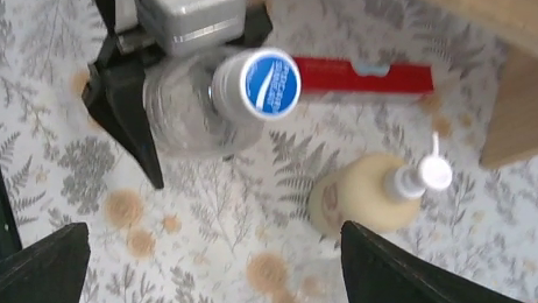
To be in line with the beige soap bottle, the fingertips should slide 14.3 cm to the right.
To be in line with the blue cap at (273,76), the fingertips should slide 2.4 cm to the right.
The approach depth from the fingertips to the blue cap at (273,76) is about 7.0 cm.
